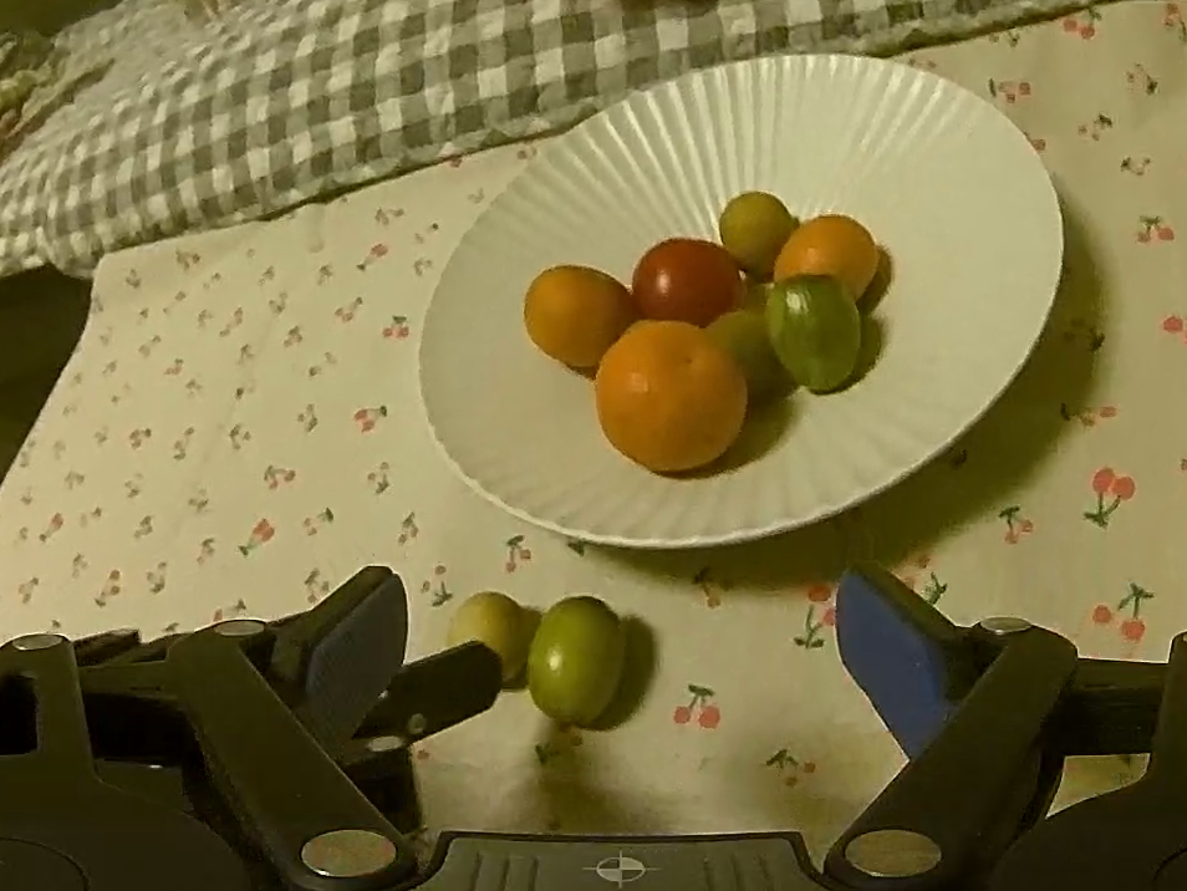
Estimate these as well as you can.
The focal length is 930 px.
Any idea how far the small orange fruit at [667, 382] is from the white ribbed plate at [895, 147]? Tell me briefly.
It's about 13.3 centimeters.
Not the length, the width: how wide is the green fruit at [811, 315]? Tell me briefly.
Roughly 2.7 centimeters.
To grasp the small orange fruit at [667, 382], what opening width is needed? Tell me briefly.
Approximately 4.2 centimeters.
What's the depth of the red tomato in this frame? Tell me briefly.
Looks like 29.8 centimeters.
